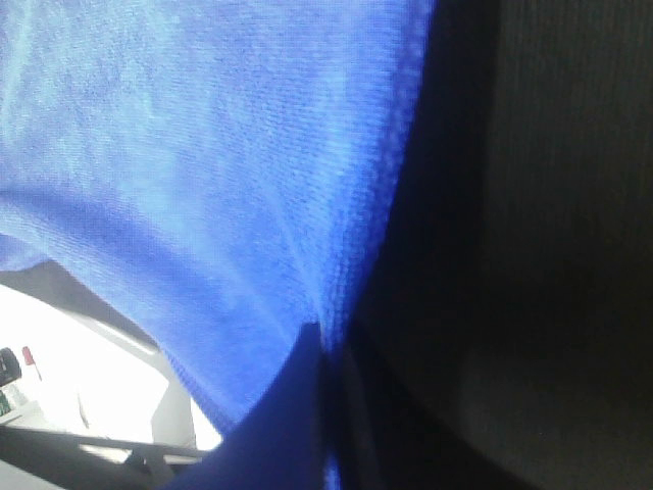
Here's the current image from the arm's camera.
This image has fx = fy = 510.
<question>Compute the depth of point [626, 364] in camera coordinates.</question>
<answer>Approx. 111 millimetres.</answer>
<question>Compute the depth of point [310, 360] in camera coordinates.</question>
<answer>Approx. 94 millimetres.</answer>
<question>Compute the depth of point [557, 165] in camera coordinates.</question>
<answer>Approx. 104 millimetres.</answer>
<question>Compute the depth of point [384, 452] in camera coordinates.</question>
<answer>Approx. 66 millimetres.</answer>
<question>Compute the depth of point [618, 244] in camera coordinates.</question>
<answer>Approx. 103 millimetres.</answer>
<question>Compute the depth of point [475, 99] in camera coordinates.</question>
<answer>Approx. 109 millimetres.</answer>
